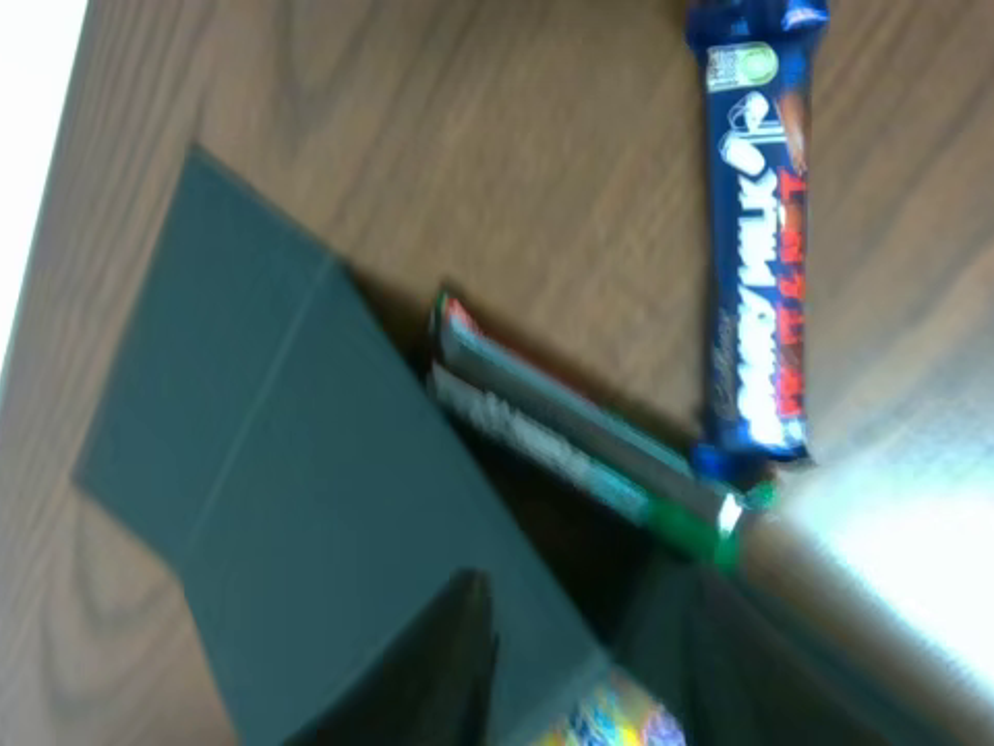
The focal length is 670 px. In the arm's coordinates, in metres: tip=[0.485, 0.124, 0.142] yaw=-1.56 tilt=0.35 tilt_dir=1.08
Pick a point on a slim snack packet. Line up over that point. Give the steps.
Slim snack packet: pixel (754, 38)
Going straight down, the gripper lands at: (706, 375)
Error right in the picture ≈ 0.008 m
Error up in the picture ≈ 0.100 m
Picture right, in the arm's axes = (cos(yaw), sin(yaw)) = (cos(-1.56), sin(-1.56)) = (0.011, -1.000)
Picture up, in the arm's axes = (-sin(yaw), cos(yaw)) = (1.000, 0.011)
Move = error right × picture right + error up × picture up = 0.008 × (0.011, -1.000) + 0.100 × (1.000, 0.011) = (0.100, -0.007) m
Target = tip + move = (0.485, 0.124) + (0.100, -0.007) = (0.585, 0.117) m
Distance to move = √(0.100² + (-0.007)²) = 0.100 m
Already lined up (within 0.02 m)? 0.100 ≥ 0.02, so no
